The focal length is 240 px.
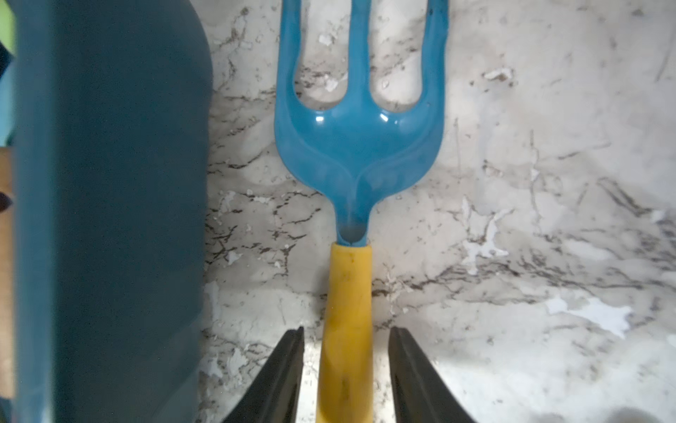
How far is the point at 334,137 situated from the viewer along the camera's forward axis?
98 millimetres

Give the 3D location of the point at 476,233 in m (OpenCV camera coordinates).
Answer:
(0.059, 0.010, 0.102)

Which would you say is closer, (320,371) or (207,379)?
(320,371)

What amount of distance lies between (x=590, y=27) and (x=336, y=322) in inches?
5.83

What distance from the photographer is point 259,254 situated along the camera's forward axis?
0.369ft

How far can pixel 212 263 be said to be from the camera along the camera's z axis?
0.377ft

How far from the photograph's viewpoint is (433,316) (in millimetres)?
106

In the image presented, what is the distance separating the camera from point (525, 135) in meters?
0.098

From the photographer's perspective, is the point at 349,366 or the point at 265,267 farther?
the point at 265,267

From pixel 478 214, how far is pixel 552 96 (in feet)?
0.175

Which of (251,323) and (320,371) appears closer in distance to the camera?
(320,371)

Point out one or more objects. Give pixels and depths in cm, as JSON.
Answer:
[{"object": "hand rake", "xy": [358, 146], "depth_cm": 9.8}]

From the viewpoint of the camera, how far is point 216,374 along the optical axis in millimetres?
117

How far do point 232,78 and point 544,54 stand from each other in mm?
134

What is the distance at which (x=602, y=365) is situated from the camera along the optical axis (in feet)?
0.327

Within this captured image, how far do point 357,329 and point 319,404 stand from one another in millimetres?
33

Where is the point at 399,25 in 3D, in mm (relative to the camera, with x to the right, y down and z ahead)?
(26, -74, 101)

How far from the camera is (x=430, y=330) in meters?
0.106
